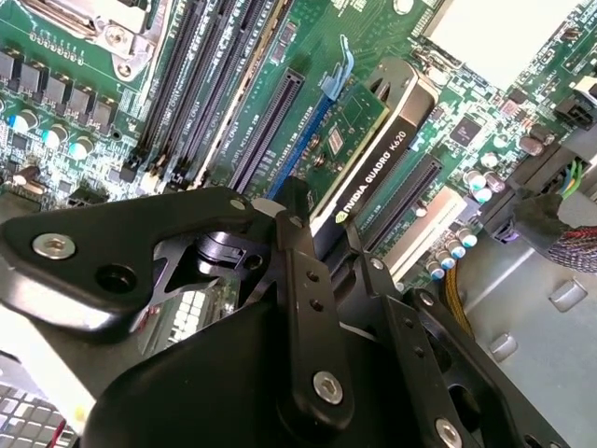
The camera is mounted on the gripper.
Need to know the nearer one: the gpu at pixel x=378, y=162 or pixel x=71, y=257. Return JSON.

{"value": "pixel x=71, y=257"}

nearer the camera? pixel x=359, y=365 or pixel x=551, y=18
Return JSON.

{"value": "pixel x=359, y=365"}

What's the camera depth reading for pixel x=423, y=307, in cm? A rough figure will do. Return JSON.

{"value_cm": 11}

Pixel x=344, y=191 — depth, in cm? A rough figure will do. Return JSON.

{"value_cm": 12}

What's the depth of pixel x=196, y=364 in this frame, in cm? A rough figure will do. Return JSON.

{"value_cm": 6}

